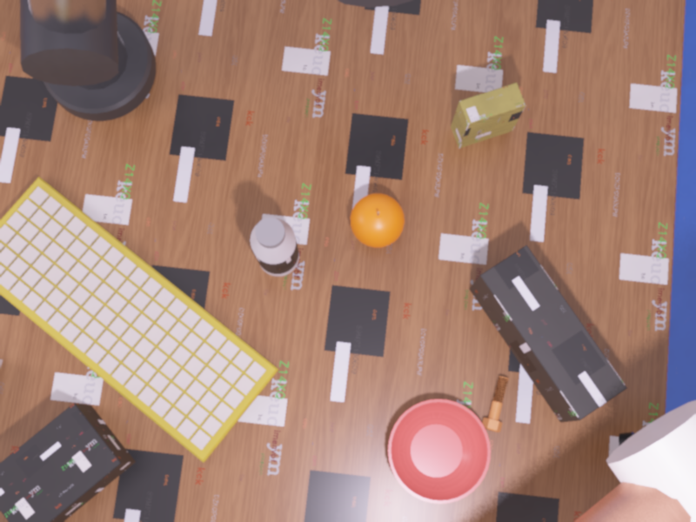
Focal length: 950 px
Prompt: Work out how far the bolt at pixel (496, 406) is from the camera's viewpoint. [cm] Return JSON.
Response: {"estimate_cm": 104.7}

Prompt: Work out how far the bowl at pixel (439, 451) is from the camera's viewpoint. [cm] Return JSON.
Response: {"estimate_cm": 104.9}

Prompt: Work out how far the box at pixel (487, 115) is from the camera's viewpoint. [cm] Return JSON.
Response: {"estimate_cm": 103.5}

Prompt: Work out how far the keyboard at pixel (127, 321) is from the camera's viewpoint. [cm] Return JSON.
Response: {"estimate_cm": 106.5}

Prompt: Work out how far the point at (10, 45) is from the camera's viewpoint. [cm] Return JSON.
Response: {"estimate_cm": 114.3}

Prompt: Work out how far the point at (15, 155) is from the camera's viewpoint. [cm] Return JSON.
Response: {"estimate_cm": 111.7}

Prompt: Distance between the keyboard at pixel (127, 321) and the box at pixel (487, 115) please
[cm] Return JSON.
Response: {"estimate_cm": 46.1}

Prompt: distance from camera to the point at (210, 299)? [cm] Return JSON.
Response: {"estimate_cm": 108.4}

